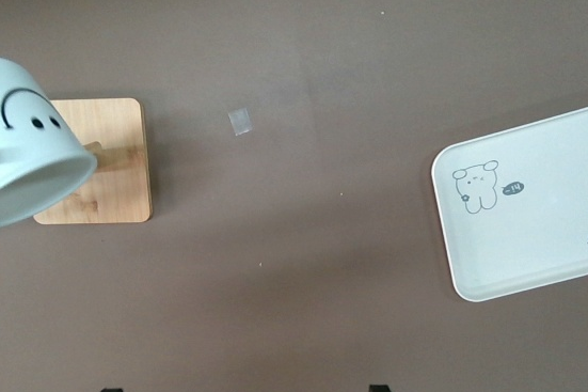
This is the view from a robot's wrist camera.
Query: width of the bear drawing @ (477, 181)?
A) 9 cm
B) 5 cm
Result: B)
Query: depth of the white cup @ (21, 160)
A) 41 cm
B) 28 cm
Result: B)
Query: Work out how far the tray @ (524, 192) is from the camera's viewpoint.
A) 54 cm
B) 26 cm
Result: A)
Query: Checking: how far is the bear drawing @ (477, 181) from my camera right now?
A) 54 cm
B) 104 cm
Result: A)
